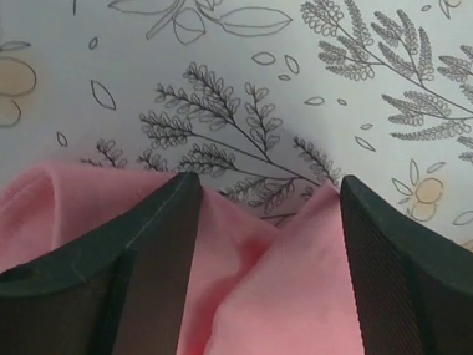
Input: Is the pink cloth located at <270, 348> less than 100 millimetres from the gripper's fingertips? Yes or no?
Output: Yes.
